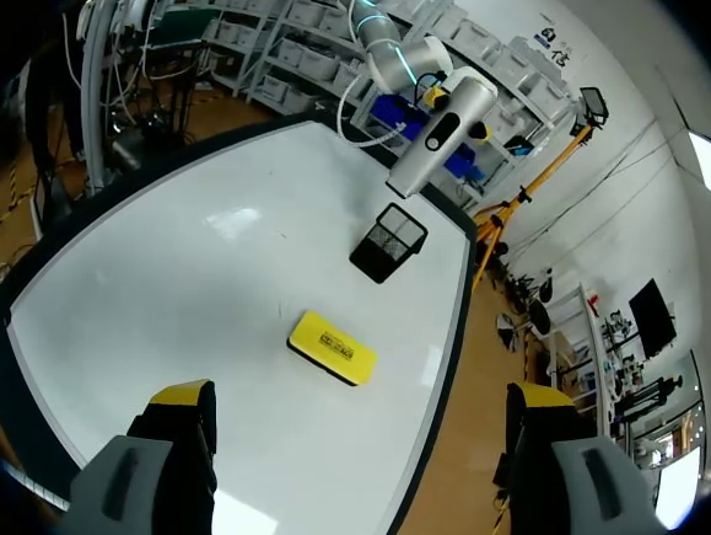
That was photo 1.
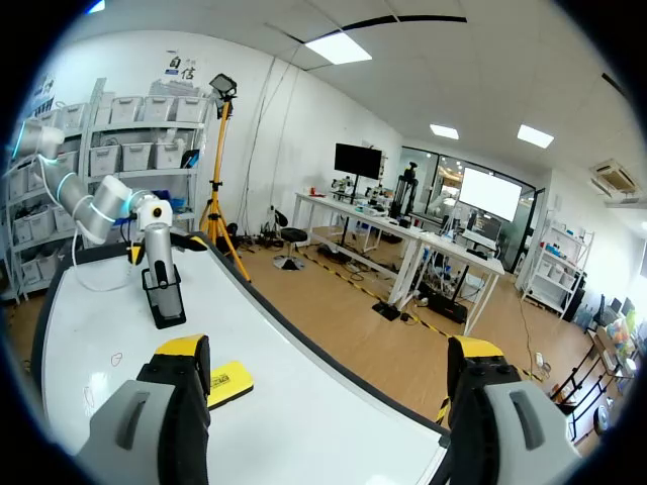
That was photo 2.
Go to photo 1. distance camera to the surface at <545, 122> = 1198 millimeters
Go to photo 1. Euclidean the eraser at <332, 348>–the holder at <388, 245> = 171 millimeters
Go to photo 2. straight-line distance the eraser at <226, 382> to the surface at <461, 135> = 5218 millimeters
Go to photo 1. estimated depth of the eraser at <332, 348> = 303 millimeters
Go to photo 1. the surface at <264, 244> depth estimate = 372 millimeters
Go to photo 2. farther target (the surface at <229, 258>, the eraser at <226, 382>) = the surface at <229, 258>
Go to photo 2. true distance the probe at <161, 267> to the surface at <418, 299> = 2328 millimeters
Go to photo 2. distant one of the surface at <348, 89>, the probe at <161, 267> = the surface at <348, 89>
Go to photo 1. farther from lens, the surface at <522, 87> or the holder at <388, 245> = the surface at <522, 87>
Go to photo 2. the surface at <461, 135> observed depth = 3537 millimeters
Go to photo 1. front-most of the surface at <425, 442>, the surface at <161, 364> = the surface at <161, 364>
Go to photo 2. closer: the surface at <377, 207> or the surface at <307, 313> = the surface at <307, 313>
